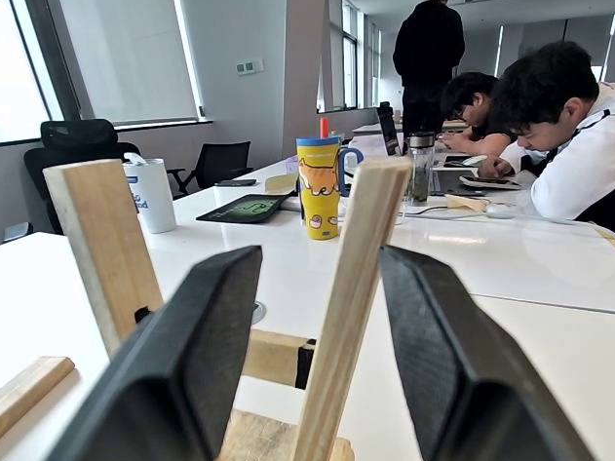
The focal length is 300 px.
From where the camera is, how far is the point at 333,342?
0.12 meters

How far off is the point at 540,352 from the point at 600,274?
0.24 meters

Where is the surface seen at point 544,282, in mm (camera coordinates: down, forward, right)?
(76, 424, 347)

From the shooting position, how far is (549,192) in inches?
24.74

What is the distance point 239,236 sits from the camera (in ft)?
2.27

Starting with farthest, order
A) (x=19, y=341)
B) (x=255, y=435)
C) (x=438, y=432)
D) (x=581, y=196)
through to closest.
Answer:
(x=581, y=196) > (x=19, y=341) > (x=255, y=435) > (x=438, y=432)

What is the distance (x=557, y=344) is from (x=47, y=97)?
2.36 meters

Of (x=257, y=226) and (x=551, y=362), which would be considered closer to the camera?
(x=551, y=362)

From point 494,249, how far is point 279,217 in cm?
50.2

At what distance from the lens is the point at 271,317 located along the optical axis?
394mm

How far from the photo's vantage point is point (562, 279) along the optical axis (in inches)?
16.76

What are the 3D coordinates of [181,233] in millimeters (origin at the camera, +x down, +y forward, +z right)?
(8, 744, -314)

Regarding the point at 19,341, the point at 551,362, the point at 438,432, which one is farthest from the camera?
the point at 19,341

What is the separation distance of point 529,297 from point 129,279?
464mm

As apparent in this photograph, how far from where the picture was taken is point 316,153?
563 mm

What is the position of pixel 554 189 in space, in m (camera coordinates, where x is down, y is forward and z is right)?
(-0.086, 0.622, 0.523)

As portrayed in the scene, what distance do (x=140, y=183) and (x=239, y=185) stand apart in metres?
0.52

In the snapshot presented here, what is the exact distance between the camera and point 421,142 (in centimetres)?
74.7

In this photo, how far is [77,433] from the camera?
0.04 metres

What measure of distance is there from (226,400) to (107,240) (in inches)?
5.61

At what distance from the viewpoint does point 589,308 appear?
36.1cm

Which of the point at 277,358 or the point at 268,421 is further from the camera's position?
the point at 268,421

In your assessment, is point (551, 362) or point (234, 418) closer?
point (234, 418)
